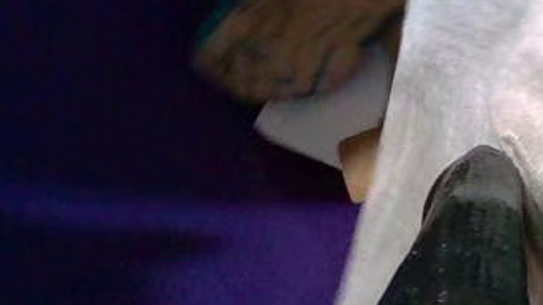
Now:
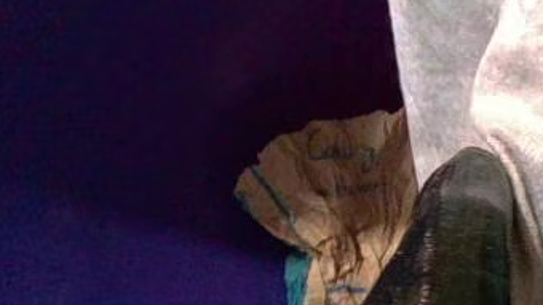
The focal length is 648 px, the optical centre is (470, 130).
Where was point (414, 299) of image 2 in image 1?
on the gripper
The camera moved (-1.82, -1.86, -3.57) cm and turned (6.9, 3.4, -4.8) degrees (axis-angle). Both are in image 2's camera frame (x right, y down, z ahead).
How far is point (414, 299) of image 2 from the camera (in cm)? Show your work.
Same point in image 1: it moves with the camera, so can't triangulate
Depth ≈ 6.4 cm
